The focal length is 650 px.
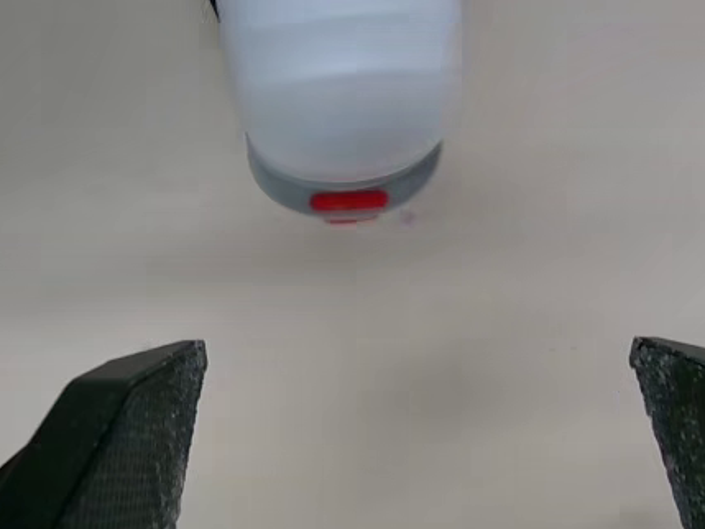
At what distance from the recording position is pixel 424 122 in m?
0.116

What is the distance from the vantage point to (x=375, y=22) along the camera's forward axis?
10.6 cm

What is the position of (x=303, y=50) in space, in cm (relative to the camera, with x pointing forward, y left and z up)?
(10.7, 0.8, 3.5)

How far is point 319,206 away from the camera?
5.04 inches

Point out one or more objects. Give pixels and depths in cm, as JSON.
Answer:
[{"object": "red latch", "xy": [354, 202], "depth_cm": 12.7}]

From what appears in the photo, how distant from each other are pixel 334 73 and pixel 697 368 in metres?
0.070

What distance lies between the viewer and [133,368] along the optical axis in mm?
80

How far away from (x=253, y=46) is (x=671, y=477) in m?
0.094

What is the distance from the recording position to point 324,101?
0.109m

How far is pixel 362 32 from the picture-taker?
10.6 cm

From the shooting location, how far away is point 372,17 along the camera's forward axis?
106mm

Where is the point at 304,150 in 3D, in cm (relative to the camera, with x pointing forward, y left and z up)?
(11.7, 0.8, 2.0)

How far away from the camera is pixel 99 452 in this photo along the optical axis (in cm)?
6.3
